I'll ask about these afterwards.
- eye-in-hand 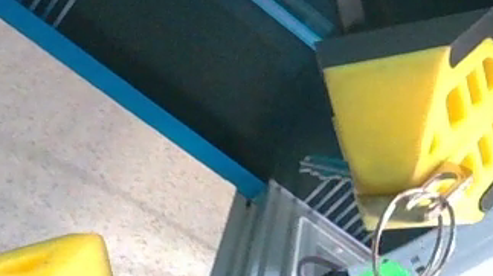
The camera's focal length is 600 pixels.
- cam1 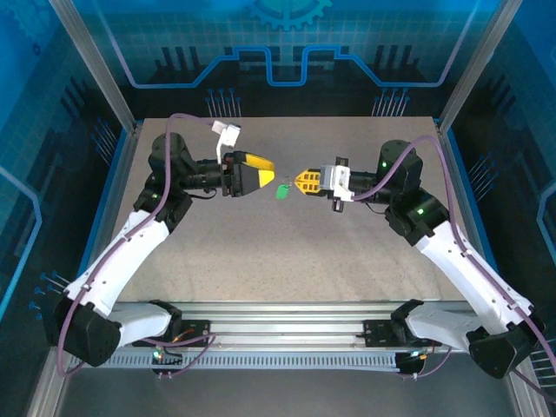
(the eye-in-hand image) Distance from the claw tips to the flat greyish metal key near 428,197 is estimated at fifty-five millimetres.
